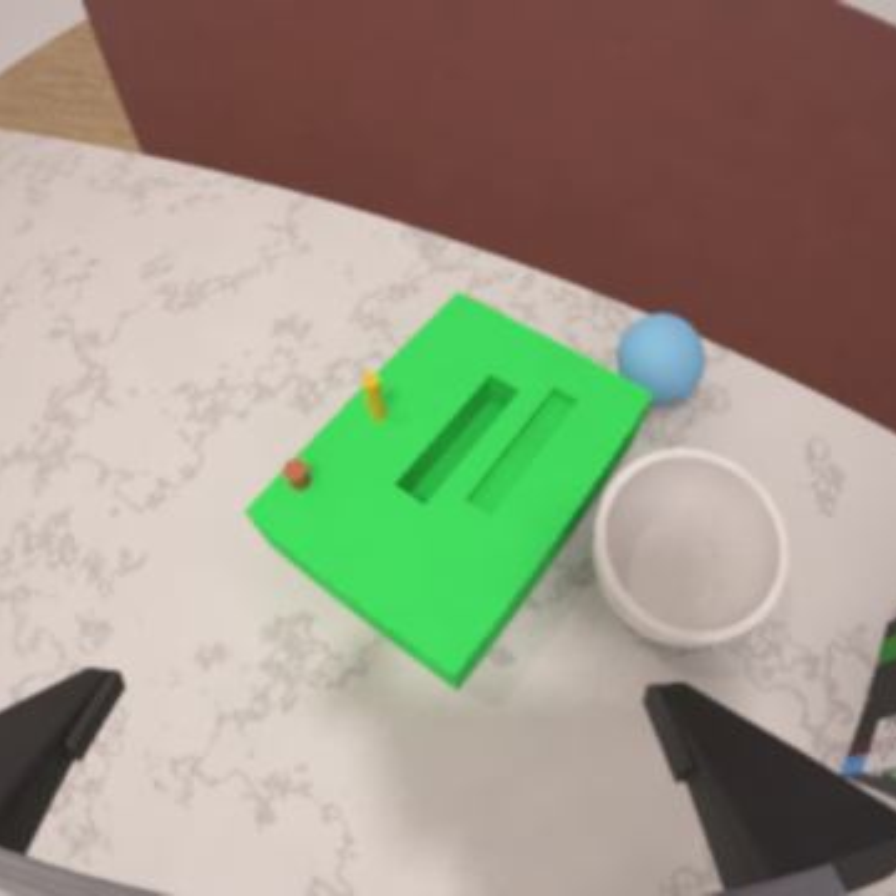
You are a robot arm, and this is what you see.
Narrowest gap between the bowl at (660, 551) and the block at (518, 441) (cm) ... 0.6
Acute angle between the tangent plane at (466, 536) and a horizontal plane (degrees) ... 0
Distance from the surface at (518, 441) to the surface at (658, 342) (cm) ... 8.6
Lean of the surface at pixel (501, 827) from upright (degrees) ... 90
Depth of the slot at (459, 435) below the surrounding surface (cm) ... 2.1
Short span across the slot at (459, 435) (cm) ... 1.6
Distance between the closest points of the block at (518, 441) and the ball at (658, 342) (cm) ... 1.3
